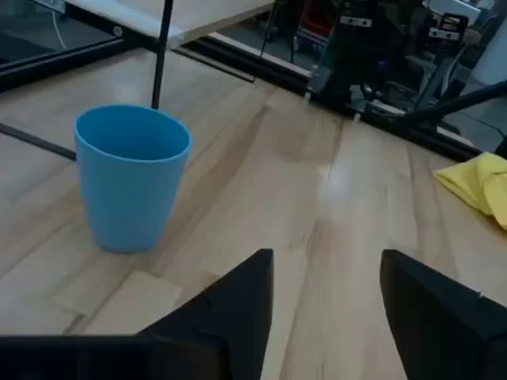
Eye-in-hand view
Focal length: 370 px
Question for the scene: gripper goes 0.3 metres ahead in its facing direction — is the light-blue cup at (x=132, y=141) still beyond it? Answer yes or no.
No.
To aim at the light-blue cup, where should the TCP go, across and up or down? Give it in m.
Left 0.147 metres, up 0.004 metres.
